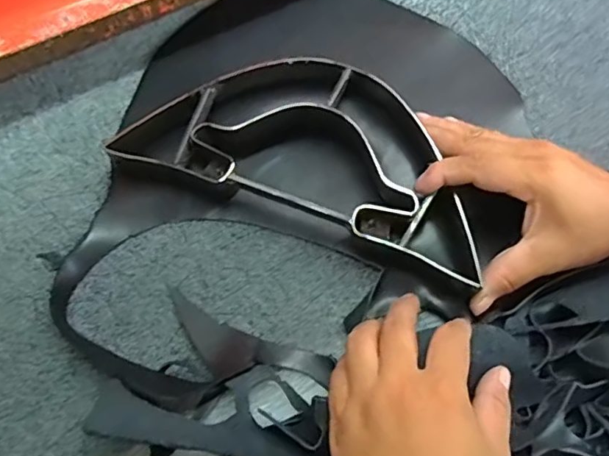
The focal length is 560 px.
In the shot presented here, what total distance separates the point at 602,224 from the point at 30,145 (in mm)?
401

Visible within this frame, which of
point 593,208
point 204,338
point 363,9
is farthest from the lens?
point 363,9

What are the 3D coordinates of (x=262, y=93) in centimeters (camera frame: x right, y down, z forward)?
(-3.1, -10.2, 42.0)

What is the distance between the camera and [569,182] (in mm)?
331

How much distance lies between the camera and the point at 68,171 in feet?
1.361

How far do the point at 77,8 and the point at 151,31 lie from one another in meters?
0.083

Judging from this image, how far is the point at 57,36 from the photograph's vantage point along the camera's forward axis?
1.249ft

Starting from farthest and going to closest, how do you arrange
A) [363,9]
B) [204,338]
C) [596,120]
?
[363,9] → [596,120] → [204,338]

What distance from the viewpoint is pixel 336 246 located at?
391mm

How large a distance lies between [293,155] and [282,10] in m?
0.139

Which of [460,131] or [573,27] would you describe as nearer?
[460,131]

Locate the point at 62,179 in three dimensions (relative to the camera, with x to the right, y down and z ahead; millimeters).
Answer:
(-179, -36, 413)

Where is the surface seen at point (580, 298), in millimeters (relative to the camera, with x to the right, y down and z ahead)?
(180, 46, 360)

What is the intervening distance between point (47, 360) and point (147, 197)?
0.128 meters

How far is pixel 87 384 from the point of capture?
36.2 centimetres

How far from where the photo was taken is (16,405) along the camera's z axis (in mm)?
357

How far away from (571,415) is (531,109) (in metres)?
0.226

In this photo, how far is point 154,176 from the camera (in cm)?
41.1

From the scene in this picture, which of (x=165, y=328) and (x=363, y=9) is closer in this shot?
(x=165, y=328)

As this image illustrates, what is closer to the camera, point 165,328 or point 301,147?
point 165,328

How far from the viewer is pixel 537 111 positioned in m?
0.430

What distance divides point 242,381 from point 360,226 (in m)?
0.125

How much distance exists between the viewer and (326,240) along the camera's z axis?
0.393 metres
